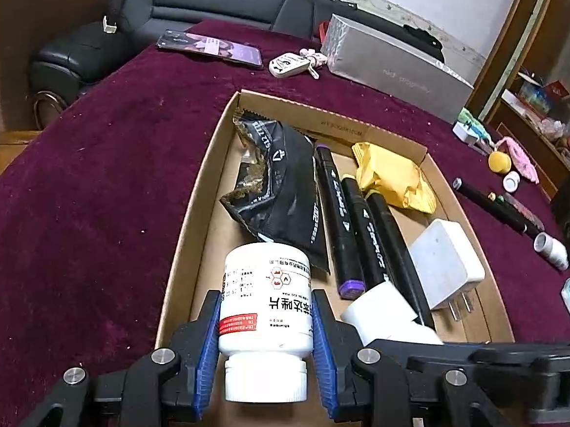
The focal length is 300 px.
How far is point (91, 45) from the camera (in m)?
0.89
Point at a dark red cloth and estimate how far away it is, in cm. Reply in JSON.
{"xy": [51, 280], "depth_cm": 12.1}
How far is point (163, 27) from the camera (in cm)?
110.7
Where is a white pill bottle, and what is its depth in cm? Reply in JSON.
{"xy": [265, 329], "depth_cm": 8.6}
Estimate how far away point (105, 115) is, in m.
0.22
